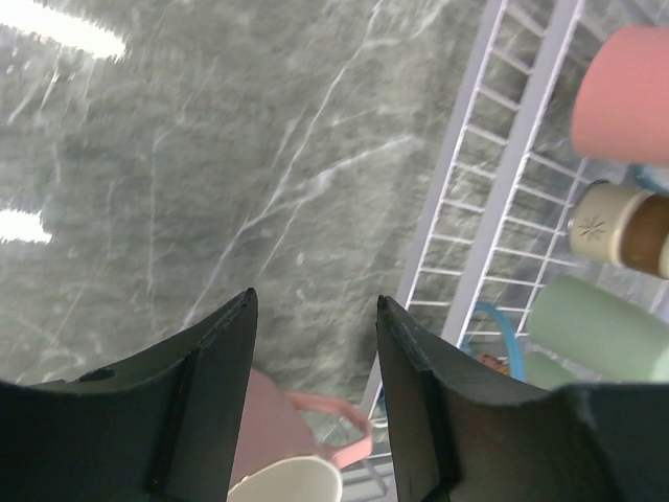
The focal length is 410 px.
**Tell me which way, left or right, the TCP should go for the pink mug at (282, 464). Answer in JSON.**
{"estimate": "left"}

